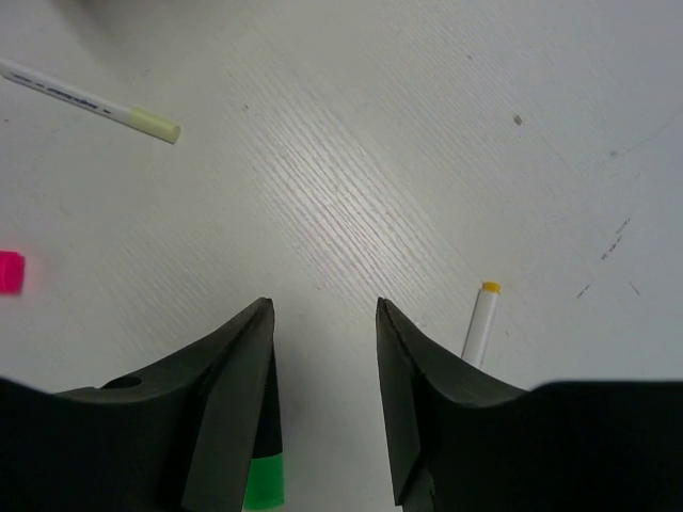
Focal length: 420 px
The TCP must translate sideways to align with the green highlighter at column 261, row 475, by four centimetres to the left.
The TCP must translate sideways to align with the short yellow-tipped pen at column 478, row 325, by ten centimetres to the right.
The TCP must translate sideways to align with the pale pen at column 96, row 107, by fifteen centimetres to the left.
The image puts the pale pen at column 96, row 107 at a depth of twenty-seven centimetres.
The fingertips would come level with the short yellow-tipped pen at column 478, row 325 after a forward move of six centimetres.
